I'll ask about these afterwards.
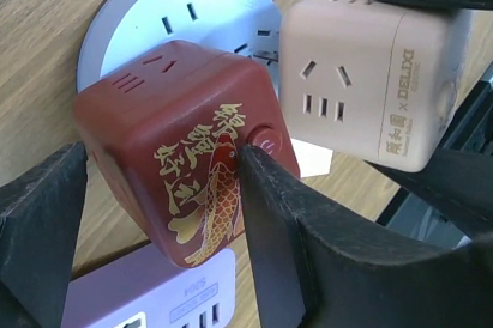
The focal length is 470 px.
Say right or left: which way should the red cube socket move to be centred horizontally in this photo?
right
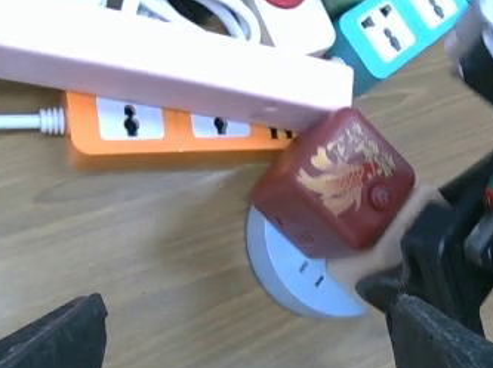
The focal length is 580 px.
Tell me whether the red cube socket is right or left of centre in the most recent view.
right
